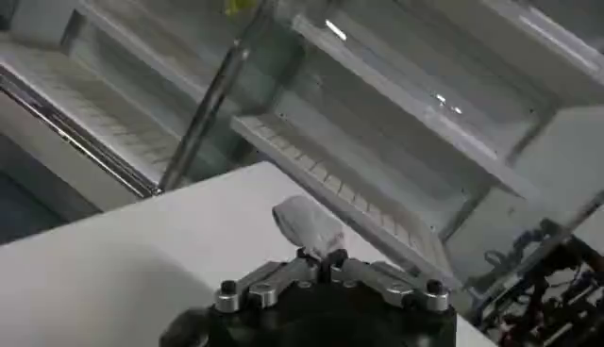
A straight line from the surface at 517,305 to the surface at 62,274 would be 131 centimeters long.
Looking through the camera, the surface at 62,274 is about 23 centimeters away.
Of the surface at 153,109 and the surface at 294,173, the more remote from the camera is the surface at 153,109.
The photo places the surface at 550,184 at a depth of 120 centimeters.
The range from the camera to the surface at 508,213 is 123 centimeters.
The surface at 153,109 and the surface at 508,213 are 155 centimeters apart.
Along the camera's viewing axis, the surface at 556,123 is 114 centimeters out.
